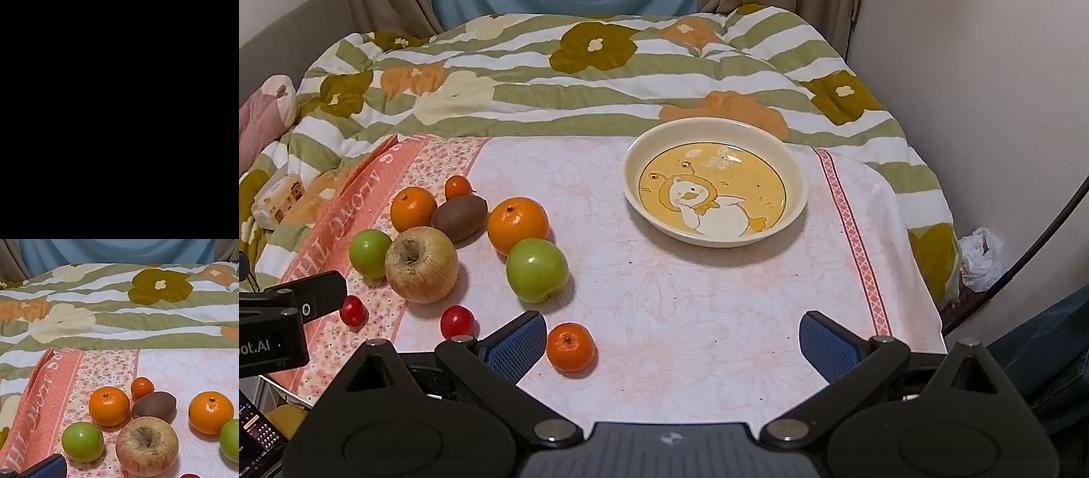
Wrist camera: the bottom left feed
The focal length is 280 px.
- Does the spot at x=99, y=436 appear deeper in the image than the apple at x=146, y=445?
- yes
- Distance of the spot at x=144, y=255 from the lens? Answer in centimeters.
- approx. 158.3 cm
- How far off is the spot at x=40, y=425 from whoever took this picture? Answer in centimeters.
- approx. 40.9 cm
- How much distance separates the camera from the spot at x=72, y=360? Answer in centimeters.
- approx. 53.4 cm
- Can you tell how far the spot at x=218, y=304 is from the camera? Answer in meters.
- approx. 0.947 m
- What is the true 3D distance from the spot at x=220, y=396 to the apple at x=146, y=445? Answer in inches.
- approx. 4.9 in
